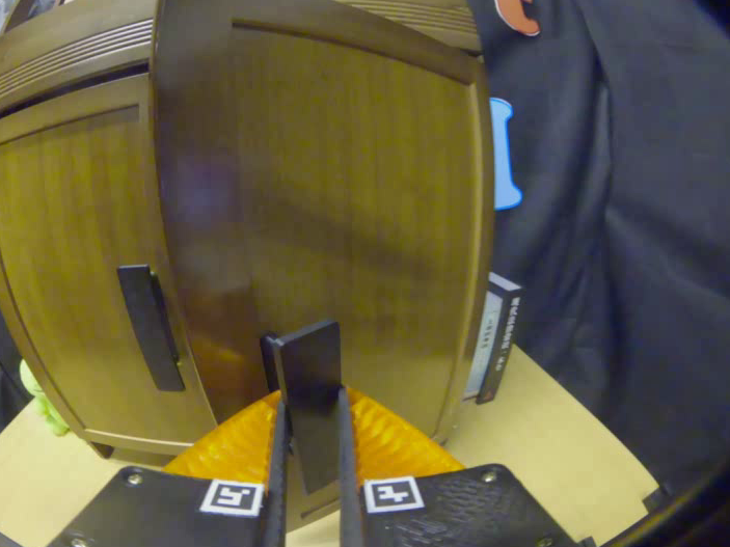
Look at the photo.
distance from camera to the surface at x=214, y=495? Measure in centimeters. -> 6.3 cm.
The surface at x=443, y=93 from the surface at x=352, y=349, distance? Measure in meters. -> 0.169 m.
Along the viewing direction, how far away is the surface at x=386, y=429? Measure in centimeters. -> 11.1 cm.
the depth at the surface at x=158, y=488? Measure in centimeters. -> 6.0 cm.
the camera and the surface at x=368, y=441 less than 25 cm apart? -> Yes.
